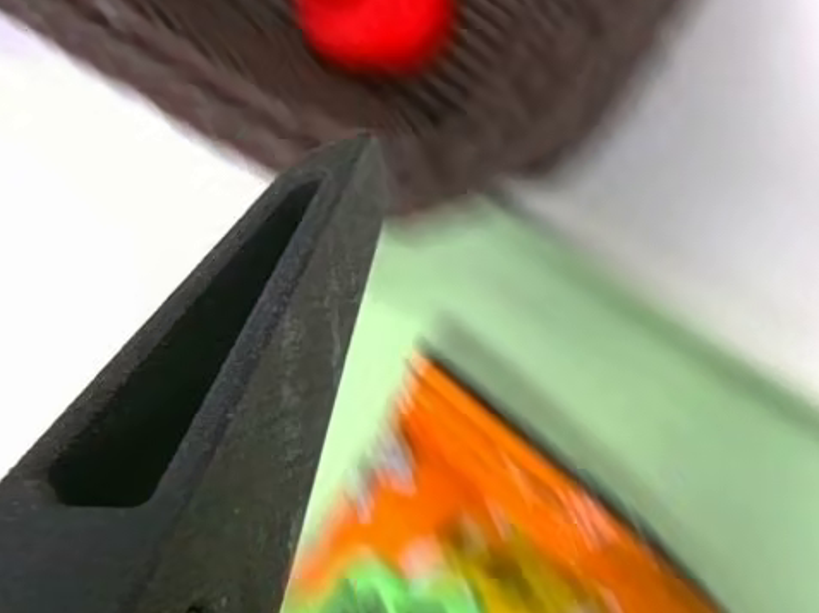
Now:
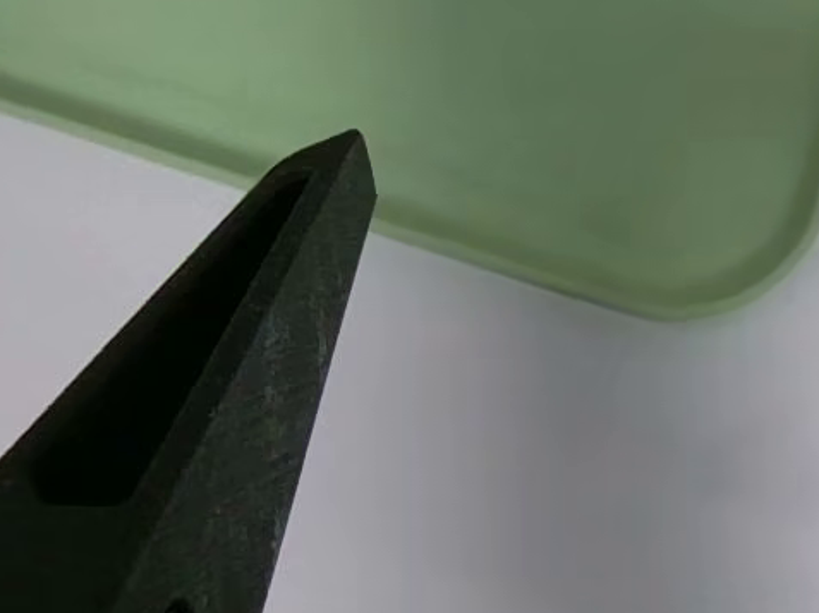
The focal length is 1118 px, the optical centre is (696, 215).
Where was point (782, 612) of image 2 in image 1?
out of view
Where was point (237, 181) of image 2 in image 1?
out of view
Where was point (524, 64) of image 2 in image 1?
out of view
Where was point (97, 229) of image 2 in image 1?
out of view
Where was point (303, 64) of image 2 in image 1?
out of view
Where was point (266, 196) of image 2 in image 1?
on the gripper
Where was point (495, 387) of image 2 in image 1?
out of view
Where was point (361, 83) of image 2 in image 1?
out of view
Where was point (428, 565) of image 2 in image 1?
out of view
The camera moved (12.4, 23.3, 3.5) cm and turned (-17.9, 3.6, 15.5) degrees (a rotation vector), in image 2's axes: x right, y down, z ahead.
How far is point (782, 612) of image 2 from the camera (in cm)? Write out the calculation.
In image 1: out of view, so can't triangulate
Depth: about 25.9 cm
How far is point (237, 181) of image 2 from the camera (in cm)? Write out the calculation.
In image 1: out of view, so can't triangulate
Depth: about 27.0 cm
